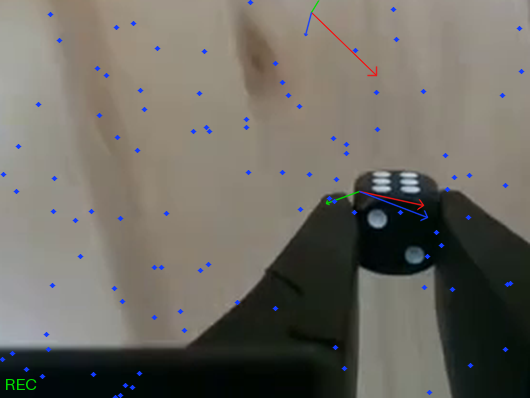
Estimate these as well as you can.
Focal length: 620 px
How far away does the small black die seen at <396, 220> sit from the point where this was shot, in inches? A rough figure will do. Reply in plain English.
The estimated depth of the small black die seen at <396, 220> from the camera is 4 inches.
